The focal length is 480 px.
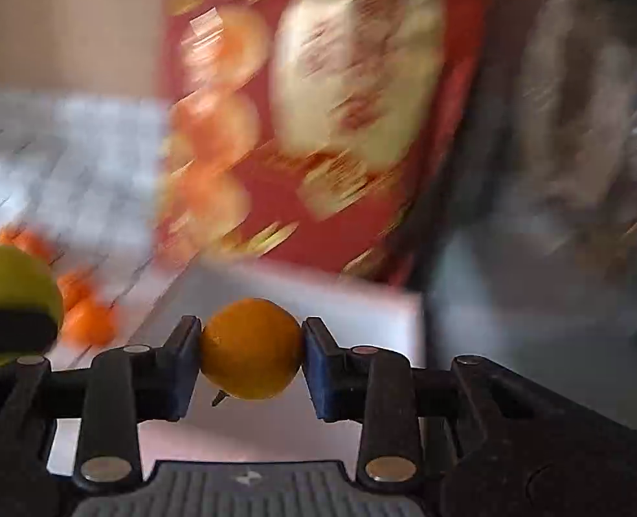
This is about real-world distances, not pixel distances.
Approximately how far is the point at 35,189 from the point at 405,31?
1.364 ft

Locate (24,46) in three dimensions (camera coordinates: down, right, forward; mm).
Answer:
(-246, -340, 450)

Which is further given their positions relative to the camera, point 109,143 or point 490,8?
point 109,143

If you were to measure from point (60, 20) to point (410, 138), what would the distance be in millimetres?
403

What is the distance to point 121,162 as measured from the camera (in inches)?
19.99

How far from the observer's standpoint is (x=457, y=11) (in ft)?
1.05

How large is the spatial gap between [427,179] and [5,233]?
423 mm

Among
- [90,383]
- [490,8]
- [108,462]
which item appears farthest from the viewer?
[490,8]

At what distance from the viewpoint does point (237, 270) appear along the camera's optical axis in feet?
1.34

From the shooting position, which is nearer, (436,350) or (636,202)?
(636,202)

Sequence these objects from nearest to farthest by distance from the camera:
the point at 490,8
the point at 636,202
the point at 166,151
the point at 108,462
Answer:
1. the point at 108,462
2. the point at 636,202
3. the point at 490,8
4. the point at 166,151

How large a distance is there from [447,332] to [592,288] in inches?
5.82

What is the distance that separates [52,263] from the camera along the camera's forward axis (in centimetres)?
45.5

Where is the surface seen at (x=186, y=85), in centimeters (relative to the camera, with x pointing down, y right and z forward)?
(-14.9, -11.2, 38.6)

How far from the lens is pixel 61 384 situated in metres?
0.08

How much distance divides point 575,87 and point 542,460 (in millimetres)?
247

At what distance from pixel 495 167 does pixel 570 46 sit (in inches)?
7.58

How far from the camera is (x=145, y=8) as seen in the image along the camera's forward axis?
42.9 centimetres

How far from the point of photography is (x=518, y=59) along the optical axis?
35.0 cm

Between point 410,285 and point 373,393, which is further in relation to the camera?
point 410,285

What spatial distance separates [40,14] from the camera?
43.1cm

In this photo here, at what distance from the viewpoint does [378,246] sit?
15.66 inches

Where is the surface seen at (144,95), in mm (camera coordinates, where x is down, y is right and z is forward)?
(-175, -185, 475)
